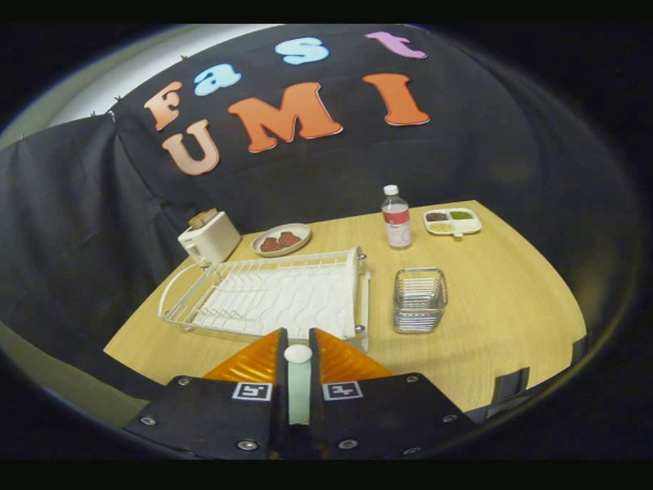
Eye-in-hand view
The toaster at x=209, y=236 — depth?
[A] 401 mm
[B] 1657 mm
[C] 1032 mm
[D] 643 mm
D
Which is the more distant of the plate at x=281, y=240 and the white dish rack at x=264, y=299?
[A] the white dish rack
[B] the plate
B
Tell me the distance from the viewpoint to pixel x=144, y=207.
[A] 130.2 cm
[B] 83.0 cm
B
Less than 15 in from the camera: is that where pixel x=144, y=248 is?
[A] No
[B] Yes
A
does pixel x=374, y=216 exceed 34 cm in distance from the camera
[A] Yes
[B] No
A
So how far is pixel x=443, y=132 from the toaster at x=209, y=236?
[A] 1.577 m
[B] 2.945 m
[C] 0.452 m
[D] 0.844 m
D
